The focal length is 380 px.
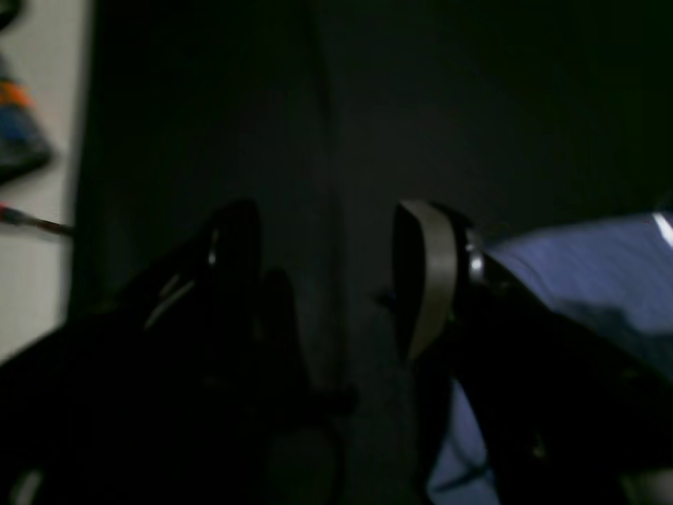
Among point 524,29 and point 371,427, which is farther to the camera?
point 524,29

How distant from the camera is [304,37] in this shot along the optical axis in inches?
15.02

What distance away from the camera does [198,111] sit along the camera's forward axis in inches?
13.70

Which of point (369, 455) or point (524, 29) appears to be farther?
point (524, 29)

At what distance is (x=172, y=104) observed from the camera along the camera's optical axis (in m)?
0.351

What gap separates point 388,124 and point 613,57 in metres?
0.238

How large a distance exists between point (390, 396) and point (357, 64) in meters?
0.300

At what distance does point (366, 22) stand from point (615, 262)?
0.319m

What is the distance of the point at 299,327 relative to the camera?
27.4cm

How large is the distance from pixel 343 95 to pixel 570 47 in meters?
0.233

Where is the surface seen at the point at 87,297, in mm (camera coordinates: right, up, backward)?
(-187, -34, -284)

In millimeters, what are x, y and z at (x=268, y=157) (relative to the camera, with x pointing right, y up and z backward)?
(-58, 82, -330)

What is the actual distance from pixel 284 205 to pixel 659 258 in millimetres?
286

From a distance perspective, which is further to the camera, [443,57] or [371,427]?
[443,57]

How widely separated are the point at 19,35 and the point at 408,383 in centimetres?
49.9

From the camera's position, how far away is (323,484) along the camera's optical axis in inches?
9.26

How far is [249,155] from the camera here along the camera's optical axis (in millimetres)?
330

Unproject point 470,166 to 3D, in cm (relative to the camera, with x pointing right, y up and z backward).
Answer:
(11.4, 7.3, -32.5)

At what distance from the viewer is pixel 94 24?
390 mm

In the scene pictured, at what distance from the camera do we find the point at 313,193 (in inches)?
12.44

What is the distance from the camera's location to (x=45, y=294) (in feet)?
0.937
